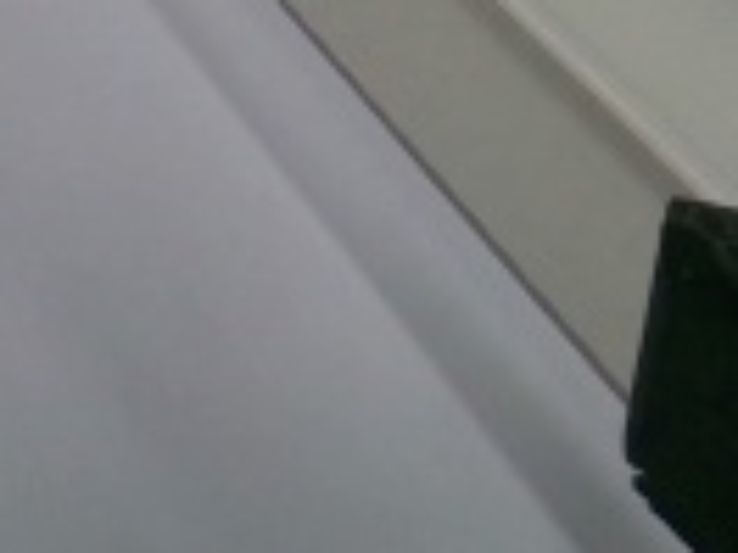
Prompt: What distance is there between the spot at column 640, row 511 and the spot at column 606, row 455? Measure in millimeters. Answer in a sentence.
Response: From the spot at column 640, row 511 to the spot at column 606, row 455 it is 8 mm.

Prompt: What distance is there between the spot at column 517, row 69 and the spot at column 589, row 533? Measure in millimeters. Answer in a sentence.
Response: From the spot at column 517, row 69 to the spot at column 589, row 533 it is 59 mm.

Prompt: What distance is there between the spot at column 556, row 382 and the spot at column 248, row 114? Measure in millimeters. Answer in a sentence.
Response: From the spot at column 556, row 382 to the spot at column 248, row 114 it is 59 mm.

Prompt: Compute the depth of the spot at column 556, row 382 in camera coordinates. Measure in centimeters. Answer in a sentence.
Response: From where the picture was taken, the spot at column 556, row 382 is about 17.8 cm away.

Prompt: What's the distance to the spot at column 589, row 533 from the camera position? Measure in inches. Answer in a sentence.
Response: The spot at column 589, row 533 lies at roughly 6.5 in from the camera.

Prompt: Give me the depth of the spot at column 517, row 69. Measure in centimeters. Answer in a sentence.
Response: The spot at column 517, row 69 sits 16.8 cm from the camera.

